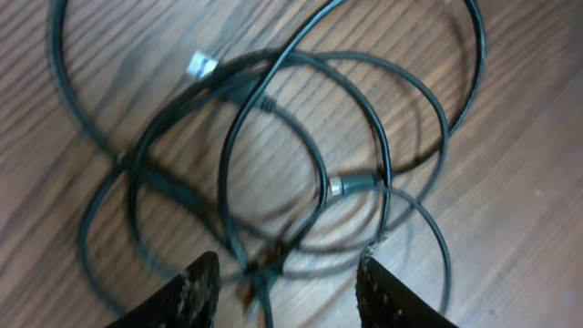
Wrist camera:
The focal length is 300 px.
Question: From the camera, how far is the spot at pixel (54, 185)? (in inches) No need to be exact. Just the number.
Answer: 6

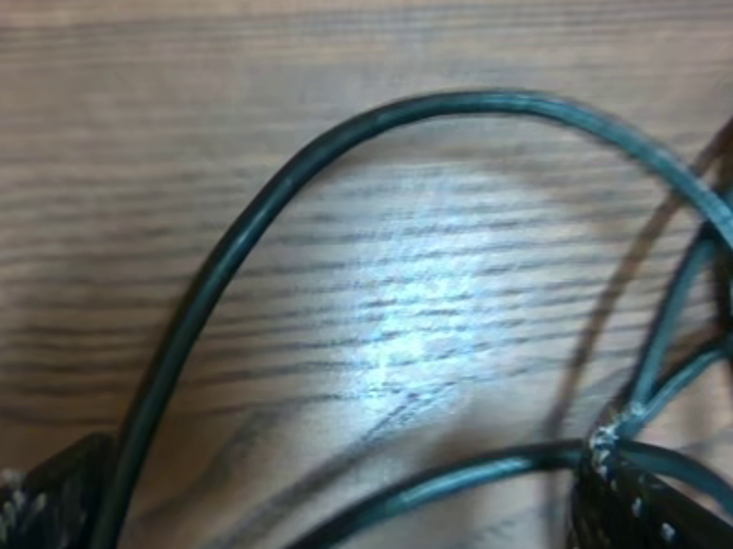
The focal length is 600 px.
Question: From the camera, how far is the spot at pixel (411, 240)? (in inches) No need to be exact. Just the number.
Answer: 5

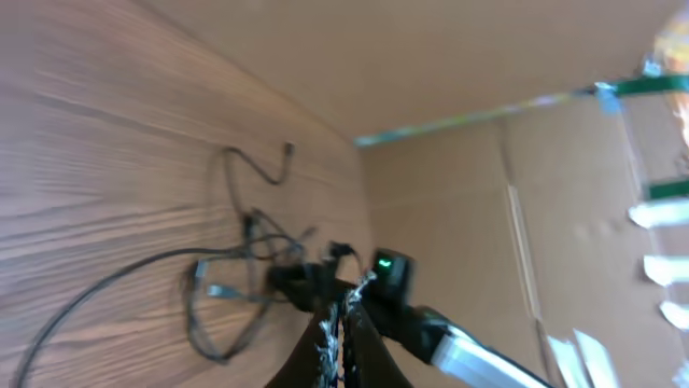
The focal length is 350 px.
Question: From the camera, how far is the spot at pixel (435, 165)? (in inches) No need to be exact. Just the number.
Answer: 43

